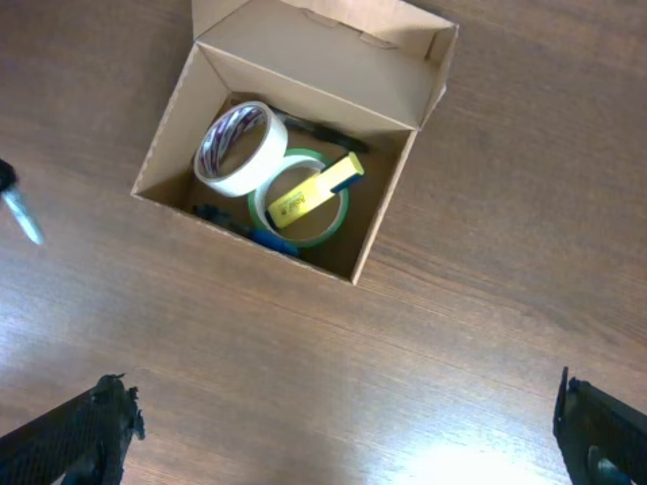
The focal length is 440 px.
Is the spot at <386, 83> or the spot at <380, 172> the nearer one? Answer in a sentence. The spot at <386, 83> is closest.
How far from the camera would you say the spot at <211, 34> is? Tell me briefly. Around 361 mm.
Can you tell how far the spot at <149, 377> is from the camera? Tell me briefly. Somewhere near 449 mm.
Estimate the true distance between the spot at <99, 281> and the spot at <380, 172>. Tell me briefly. About 304 mm apart.
